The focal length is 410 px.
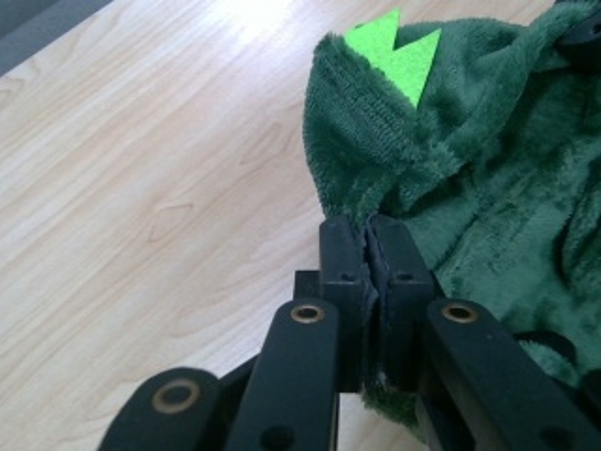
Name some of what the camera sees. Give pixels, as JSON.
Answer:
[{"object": "green plush", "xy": [483, 188]}]

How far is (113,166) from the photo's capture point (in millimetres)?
257

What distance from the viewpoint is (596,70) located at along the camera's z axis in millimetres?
118

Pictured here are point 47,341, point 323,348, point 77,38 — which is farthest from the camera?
point 77,38

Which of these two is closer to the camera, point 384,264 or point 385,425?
point 384,264

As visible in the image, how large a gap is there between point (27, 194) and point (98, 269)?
0.075 meters

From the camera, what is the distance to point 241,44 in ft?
0.949

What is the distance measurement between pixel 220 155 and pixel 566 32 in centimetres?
18.8

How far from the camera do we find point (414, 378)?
8.1 centimetres

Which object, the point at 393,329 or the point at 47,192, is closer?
the point at 393,329

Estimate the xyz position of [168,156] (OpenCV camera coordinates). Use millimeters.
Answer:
(-82, -42, 256)

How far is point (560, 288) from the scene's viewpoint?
16.0 cm

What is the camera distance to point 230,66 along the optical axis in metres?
0.281

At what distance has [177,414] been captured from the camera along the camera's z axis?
0.054 m

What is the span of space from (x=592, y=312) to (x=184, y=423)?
170 millimetres

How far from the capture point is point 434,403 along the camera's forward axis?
0.071 meters

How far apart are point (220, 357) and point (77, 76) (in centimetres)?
22.6

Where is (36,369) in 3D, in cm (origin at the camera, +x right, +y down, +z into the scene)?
(-13.3, 7.3, 21.1)
